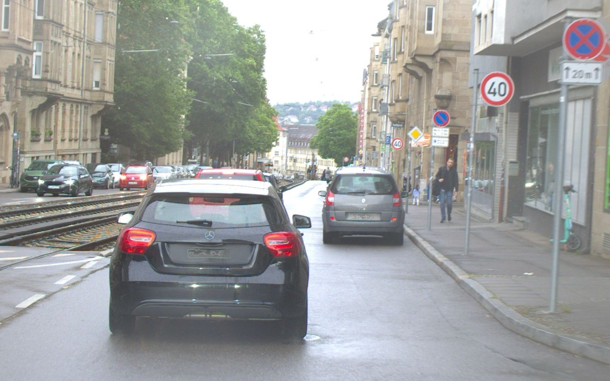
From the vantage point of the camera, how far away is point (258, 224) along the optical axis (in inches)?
461

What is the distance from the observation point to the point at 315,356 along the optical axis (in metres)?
11.5

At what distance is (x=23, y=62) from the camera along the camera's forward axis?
7399cm

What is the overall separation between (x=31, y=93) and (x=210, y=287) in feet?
224

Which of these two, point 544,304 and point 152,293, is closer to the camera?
point 152,293

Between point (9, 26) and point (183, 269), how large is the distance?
6371 cm

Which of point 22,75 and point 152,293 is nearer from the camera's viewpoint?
point 152,293

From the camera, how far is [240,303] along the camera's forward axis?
11582 millimetres

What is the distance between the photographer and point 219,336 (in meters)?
12.1

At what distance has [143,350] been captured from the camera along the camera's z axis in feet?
38.1

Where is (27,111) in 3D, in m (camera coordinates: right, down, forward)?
(-15.63, -4.41, 78.01)

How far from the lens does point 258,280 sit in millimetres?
11686

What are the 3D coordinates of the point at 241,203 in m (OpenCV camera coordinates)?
(-0.54, 0.11, 11.77)

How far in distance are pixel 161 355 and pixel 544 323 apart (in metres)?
4.10

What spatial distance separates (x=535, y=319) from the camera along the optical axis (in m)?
14.1

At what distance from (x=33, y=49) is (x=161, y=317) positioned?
64.4 m

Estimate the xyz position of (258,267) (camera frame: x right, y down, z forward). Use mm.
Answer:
(-393, 638, 11644)

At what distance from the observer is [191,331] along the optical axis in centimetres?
1163

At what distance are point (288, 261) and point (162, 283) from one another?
108 centimetres

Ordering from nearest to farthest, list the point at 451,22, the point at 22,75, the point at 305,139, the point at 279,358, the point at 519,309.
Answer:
the point at 279,358 < the point at 305,139 < the point at 519,309 < the point at 451,22 < the point at 22,75

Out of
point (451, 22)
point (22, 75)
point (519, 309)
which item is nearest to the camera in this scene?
point (519, 309)

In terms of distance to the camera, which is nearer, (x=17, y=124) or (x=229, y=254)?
(x=229, y=254)

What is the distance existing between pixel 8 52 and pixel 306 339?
6369cm
